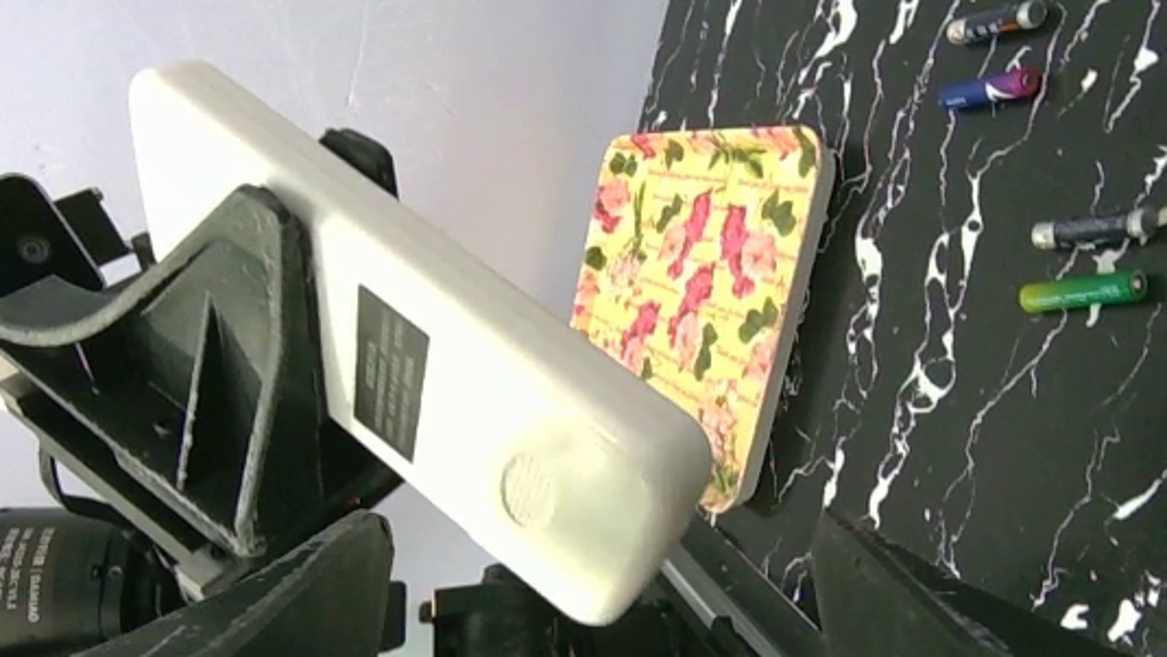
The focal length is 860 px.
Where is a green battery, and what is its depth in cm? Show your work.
Location: (1122, 287)
Edge pixels: (1019, 299), (1147, 284)
Span in pixels = √((1147 − 1019)² + (299 − 284)²) = 129 px
Actual span ≈ 4.4 cm
Depth = focal length × actual span / span in pixels = 860 × 4.4 / 129 = 29.3 cm
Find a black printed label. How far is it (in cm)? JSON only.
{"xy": [391, 363], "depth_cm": 15.5}
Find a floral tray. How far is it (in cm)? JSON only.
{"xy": [705, 219], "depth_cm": 54.9}
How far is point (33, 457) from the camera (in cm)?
64.8
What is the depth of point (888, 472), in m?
0.383
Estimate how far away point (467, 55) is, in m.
0.644
